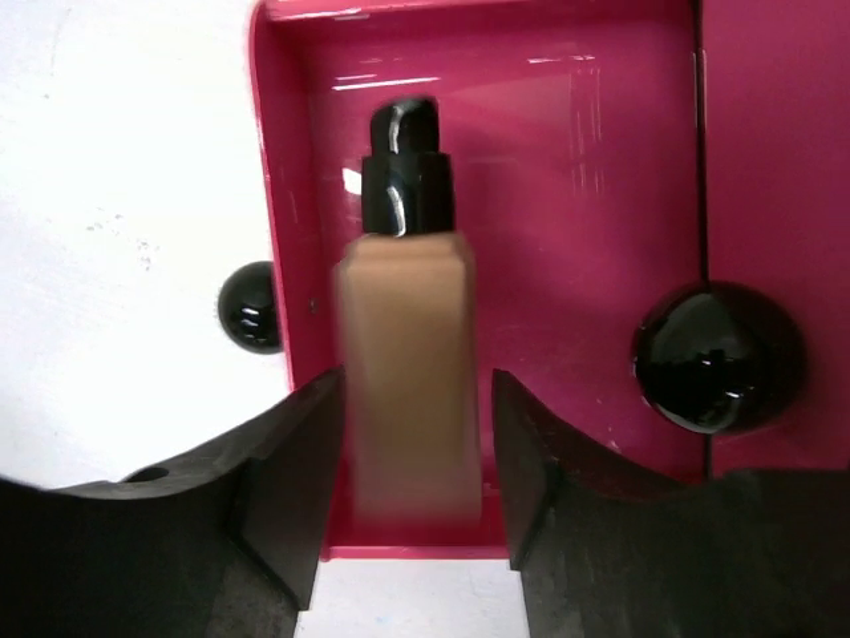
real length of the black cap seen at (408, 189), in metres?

roughly 0.034 m

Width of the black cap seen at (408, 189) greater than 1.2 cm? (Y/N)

Y

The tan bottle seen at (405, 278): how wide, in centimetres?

roughly 3.3 cm

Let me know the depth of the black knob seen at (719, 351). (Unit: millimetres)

roughly 94 mm

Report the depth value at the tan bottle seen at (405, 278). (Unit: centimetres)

roughly 12.6 cm

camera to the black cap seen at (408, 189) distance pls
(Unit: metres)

roughly 0.129 m

